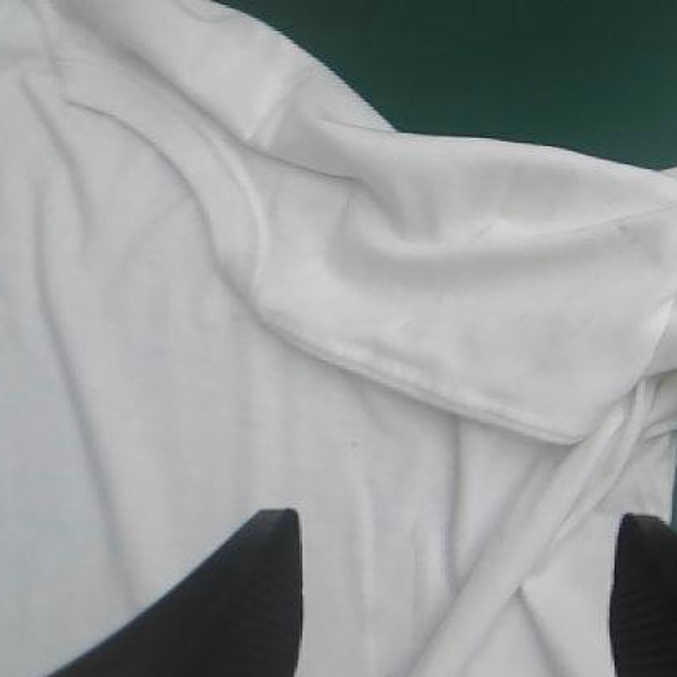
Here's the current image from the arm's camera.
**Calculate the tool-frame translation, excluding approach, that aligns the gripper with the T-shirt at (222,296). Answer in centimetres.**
10.5 to the left, then 3.3 down

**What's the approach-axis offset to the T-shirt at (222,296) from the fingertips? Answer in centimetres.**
25.4

